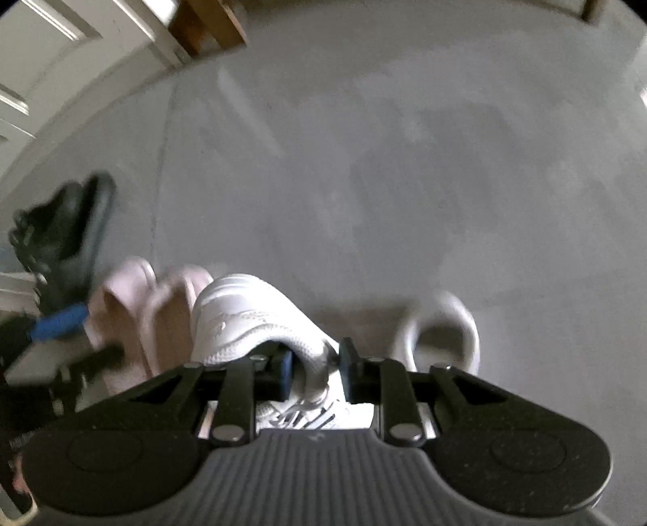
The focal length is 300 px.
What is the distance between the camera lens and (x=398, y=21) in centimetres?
29.9

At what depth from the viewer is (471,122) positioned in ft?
0.853

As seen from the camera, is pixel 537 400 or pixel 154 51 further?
pixel 154 51

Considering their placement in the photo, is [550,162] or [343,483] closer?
[343,483]

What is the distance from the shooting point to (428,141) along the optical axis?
269mm

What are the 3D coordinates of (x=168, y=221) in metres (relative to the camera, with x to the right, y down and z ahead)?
(-0.177, -0.061, 0.327)

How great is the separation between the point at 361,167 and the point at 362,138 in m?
0.033

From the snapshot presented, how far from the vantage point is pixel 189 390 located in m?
0.071

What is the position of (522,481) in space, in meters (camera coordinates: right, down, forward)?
(0.038, 0.039, 0.037)

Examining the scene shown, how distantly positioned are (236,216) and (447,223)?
20.8 cm

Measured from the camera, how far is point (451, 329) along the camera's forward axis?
24.2 cm

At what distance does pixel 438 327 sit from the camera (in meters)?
0.245

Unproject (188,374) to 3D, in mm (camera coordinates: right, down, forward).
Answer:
(-38, 30, 80)

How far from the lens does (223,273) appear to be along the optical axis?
298 millimetres

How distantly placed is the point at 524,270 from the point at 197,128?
0.404 m

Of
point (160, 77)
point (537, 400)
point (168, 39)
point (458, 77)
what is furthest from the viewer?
point (160, 77)

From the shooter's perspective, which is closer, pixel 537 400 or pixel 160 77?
pixel 537 400

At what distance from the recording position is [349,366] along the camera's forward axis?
9.7cm

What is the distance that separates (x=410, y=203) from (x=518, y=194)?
113 millimetres

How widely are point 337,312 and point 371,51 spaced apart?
0.315 m

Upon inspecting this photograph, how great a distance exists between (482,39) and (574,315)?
36.0cm

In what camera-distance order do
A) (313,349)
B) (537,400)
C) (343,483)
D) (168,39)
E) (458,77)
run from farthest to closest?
(168,39) → (458,77) → (537,400) → (313,349) → (343,483)

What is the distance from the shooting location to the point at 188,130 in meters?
0.343
